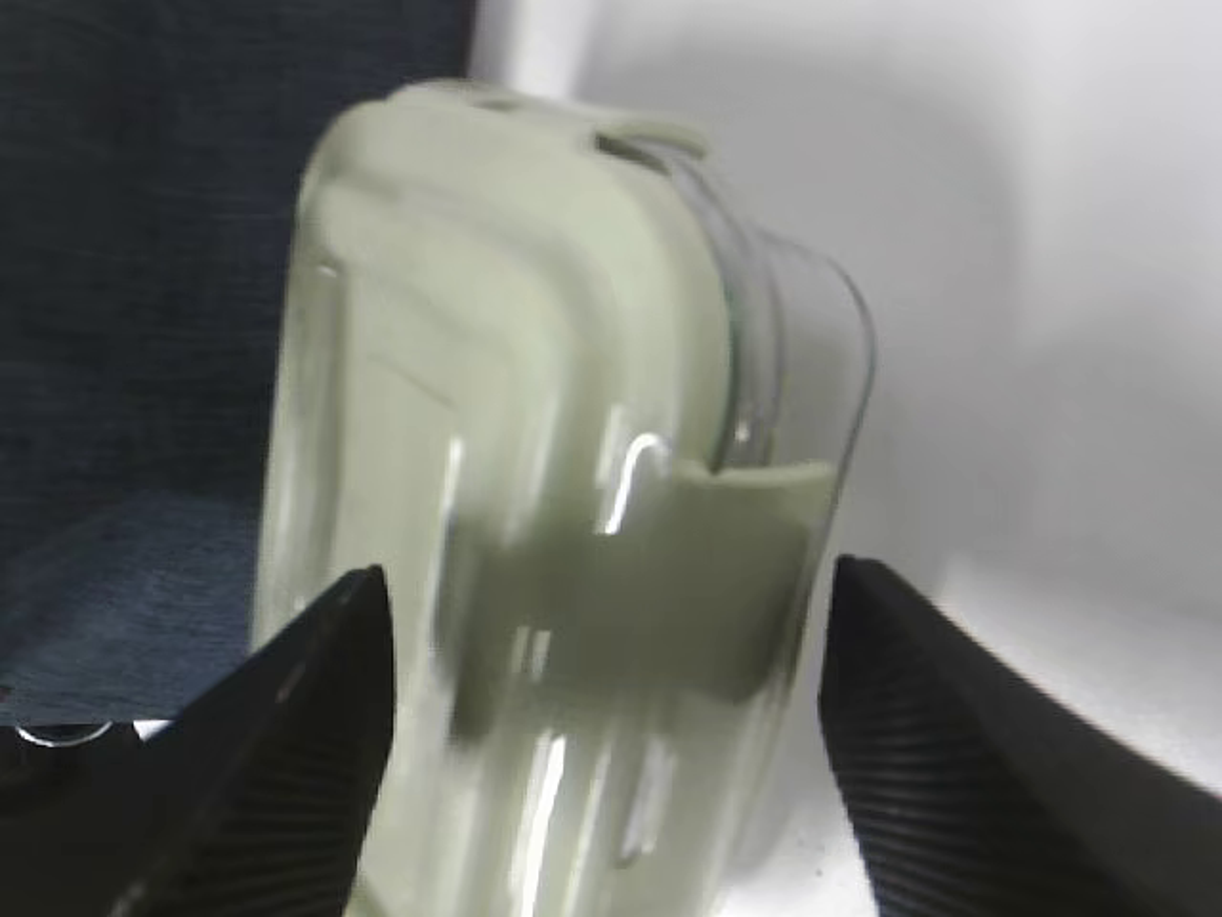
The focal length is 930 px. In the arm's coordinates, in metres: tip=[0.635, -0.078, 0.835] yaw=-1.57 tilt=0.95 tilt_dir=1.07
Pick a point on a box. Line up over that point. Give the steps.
Box: pixel (556, 476)
Where the gripper would land: (606, 620)
Error right in the image ≈ 0.009 m, ignoring height (the point only appears left of the landing spot because of the viewpoint)
Error up in the image ≈ 0.020 m
Image right, in the arm's axes = (cos(yaw), sin(yaw)) = (cos(-1.57), sin(-1.57)) = (0.001, -1.000)
Image up, in the arm's axes = (-sin(yaw), cos(yaw)) = (1.000, 0.001)
Move = error right · image right + error up · image up = 0.009 · (0.001, -1.000) + 0.020 · (1.000, 0.001) = (0.020, -0.009) m
New position = tip + move = (0.635, -0.078) + (0.020, -0.009) = (0.655, -0.087) m
Length of the move = √(0.020² + (-0.009)²) = 0.022 m
Lined up already (within 0.02 m)? 0.022 ≥ 0.02, so no
